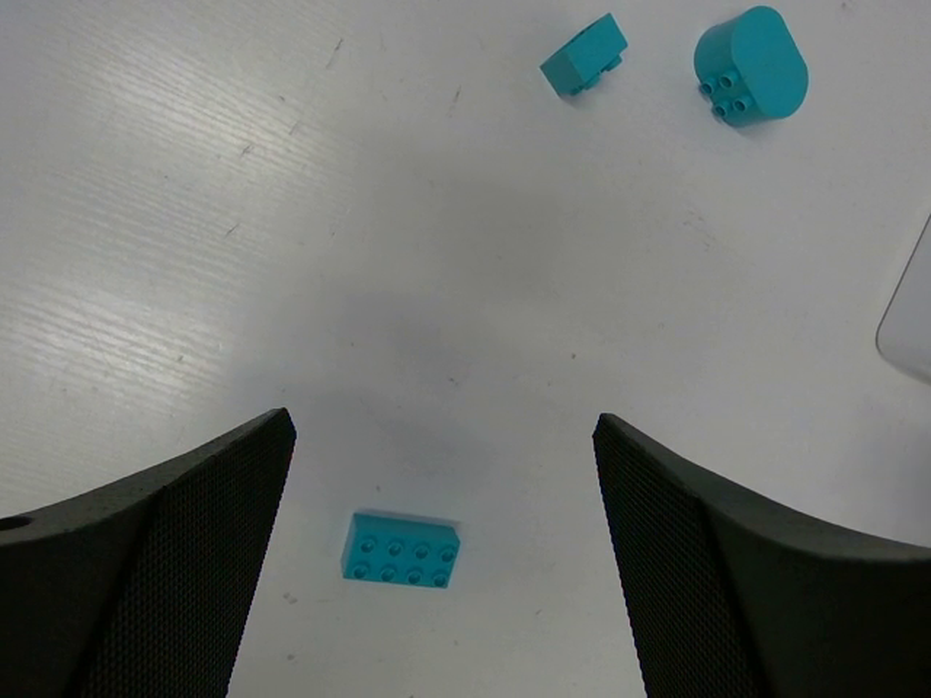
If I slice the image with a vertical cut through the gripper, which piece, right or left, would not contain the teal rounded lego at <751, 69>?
Left.
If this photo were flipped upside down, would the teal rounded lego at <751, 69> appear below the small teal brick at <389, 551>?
Yes.
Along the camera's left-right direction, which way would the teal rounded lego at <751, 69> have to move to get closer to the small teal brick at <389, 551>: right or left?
Left.
